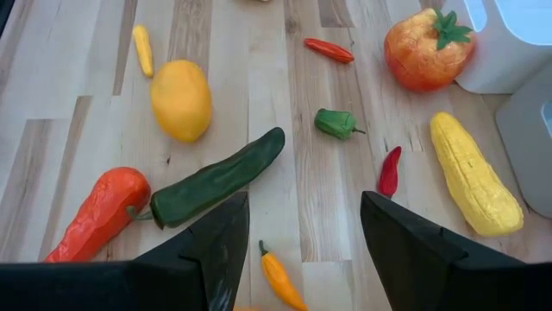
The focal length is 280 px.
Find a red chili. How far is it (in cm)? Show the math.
Location: (323, 47)
Edges: (304, 39), (353, 60)
Apparent size = √((353 − 304)² + (60 − 39)²) = 53 px
Actual size ≈ 6.0 cm
Depth = focal length × actual size ÷ apparent size = 280 × 6.0 ÷ 53 = 31.7 cm
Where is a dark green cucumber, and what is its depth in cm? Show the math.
Location: (186, 198)
Edges: (153, 215), (283, 146)
Apparent size = √((283 − 153)² + (215 − 146)²) = 147 px
Actual size ≈ 11.9 cm
Depth = focal length × actual size ÷ apparent size = 280 × 11.9 ÷ 147 = 22.7 cm
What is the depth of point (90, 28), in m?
0.321
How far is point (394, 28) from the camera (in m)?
0.281
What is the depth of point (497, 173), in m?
0.275
